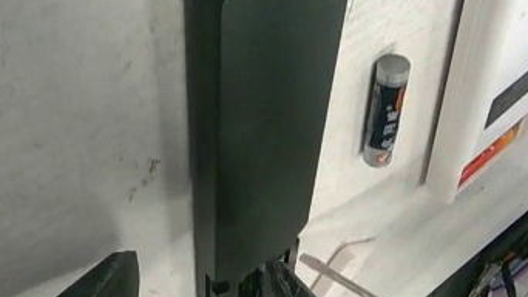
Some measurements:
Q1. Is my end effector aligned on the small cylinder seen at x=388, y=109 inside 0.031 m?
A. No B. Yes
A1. A

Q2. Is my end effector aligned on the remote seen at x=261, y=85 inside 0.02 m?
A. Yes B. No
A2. B

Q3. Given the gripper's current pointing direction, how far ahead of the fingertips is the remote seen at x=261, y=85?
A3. 0.8 in

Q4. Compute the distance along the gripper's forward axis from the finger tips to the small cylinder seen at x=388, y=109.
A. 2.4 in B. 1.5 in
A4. A

